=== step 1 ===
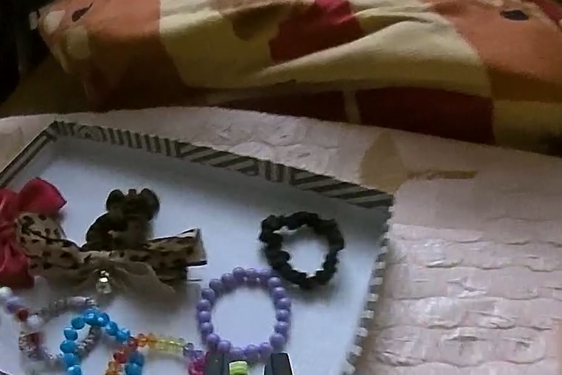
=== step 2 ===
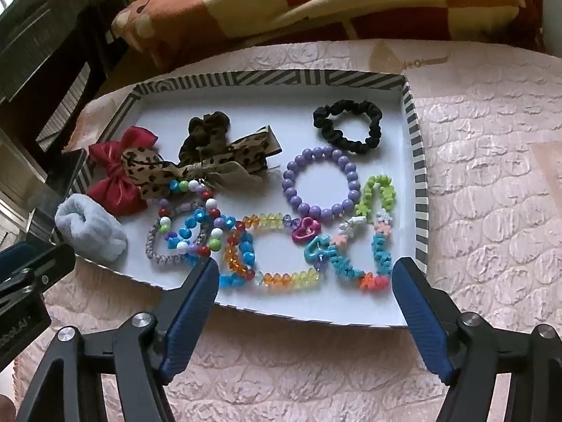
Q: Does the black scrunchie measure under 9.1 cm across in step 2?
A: yep
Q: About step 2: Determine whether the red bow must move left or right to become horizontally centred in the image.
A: right
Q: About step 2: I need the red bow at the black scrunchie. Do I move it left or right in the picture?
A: right
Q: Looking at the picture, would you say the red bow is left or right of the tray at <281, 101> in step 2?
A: left
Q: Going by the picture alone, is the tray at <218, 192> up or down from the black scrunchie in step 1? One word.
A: up
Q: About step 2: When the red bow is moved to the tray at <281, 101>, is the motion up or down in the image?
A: up
